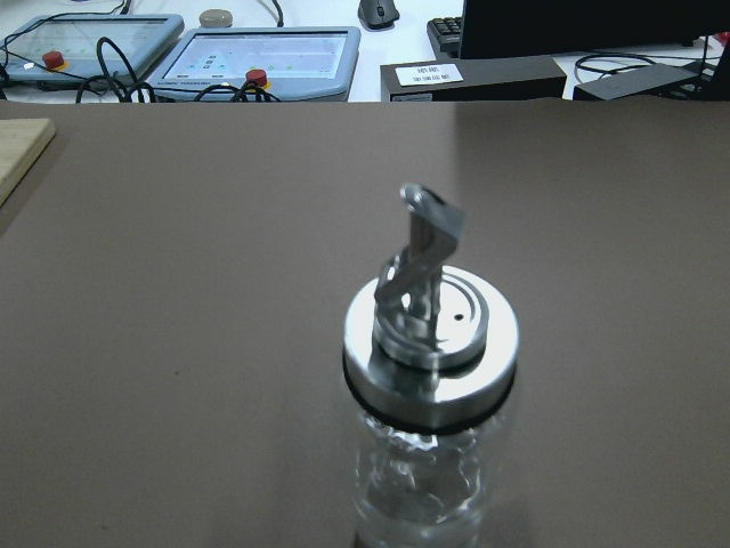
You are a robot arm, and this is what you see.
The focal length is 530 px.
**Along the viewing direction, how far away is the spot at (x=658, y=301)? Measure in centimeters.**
Its depth is about 36.1 centimeters.

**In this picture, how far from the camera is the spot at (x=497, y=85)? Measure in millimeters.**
About 651 millimeters from the camera.

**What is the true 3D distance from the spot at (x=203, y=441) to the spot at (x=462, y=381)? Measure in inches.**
Close to 8.2 inches.

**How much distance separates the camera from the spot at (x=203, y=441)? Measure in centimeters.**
It's roughly 30.3 centimeters from the lens.

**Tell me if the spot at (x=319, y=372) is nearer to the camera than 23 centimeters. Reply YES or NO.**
NO

